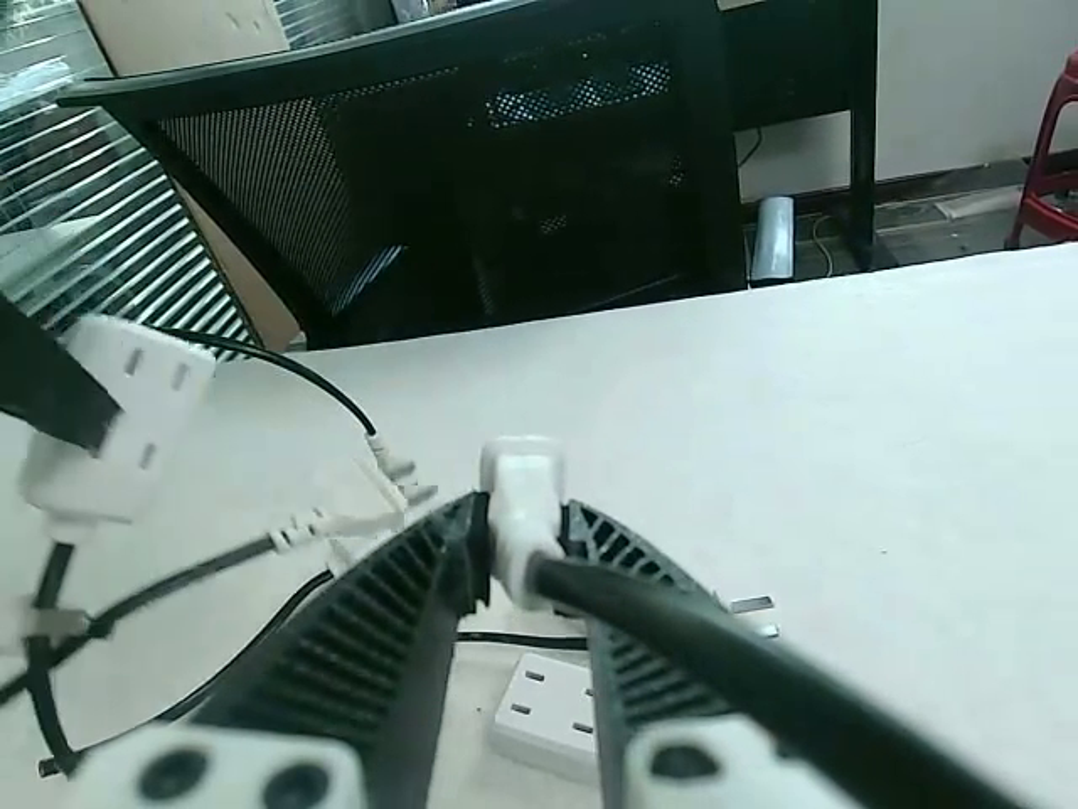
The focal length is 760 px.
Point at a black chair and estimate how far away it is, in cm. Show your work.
Location: (504, 171)
Opposite edges: (203, 208), (732, 129)
Apparent span = √((732 - 203)² + (208 - 129)²) = 535 px
Actual span ≈ 43.4 cm
Distance from the camera = focal length × actual span / apparent span = 760 × 43.4 / 535 = 61.7 cm
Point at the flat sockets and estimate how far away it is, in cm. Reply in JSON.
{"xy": [548, 698], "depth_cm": 25.2}
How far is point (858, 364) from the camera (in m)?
0.393
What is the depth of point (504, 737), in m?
0.248
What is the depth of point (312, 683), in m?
0.088
